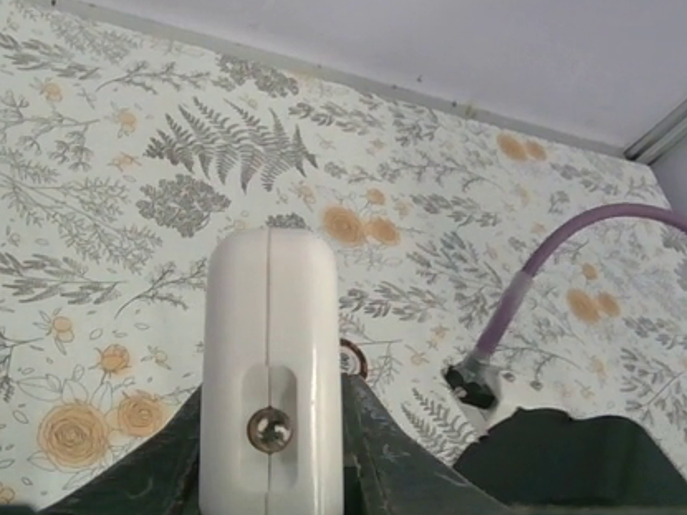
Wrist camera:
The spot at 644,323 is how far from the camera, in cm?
73.8cm.
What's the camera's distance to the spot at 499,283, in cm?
It's 65.6cm away.
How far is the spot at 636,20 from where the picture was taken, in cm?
Maybe 78.8cm.
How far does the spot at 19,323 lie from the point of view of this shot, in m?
Somewhere near 0.411m.
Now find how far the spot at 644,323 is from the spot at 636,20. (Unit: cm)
They're about 32.3cm apart.
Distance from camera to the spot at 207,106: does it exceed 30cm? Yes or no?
yes
